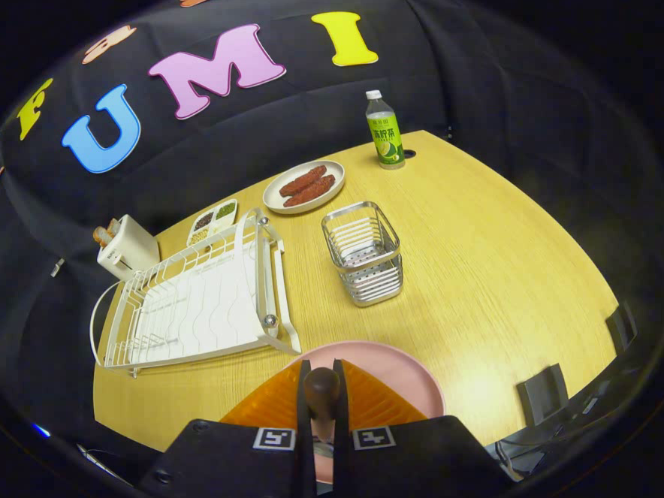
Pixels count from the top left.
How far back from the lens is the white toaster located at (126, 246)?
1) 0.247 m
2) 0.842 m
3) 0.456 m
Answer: 3
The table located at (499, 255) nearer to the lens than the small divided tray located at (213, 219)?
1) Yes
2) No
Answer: 1
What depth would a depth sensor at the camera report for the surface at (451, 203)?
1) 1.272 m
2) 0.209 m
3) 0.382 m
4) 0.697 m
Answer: 3
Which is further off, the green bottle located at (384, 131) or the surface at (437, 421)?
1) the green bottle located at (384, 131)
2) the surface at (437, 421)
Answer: 1
